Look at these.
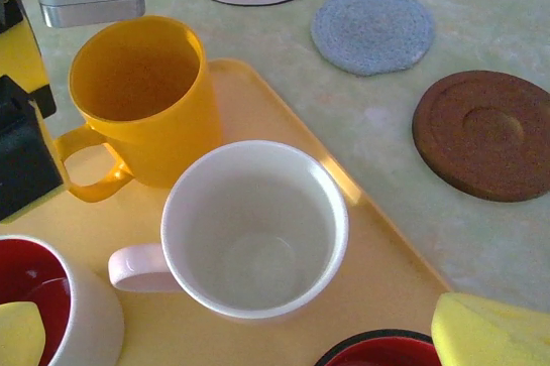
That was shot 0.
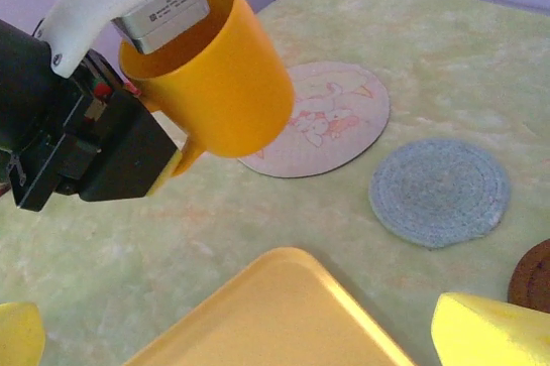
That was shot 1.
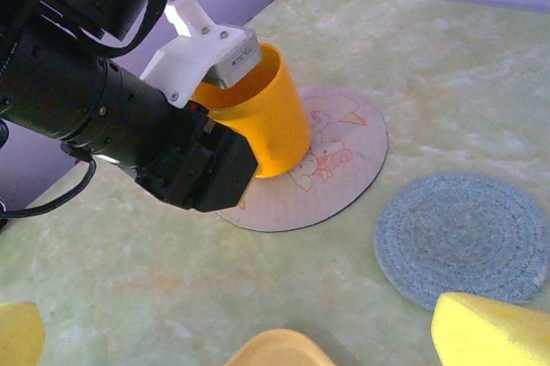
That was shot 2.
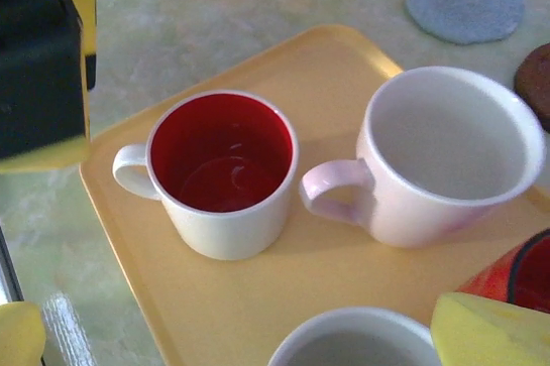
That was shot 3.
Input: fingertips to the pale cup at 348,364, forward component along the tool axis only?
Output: 7.8 centimeters
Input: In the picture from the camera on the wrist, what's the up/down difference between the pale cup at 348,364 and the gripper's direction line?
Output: Down 11.6 centimeters
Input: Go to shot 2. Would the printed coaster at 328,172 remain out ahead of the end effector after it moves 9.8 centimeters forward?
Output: Yep
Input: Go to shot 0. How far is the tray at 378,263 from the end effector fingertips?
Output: 18.9 centimeters
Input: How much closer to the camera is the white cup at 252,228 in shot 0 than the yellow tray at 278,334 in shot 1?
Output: 4.4 centimeters
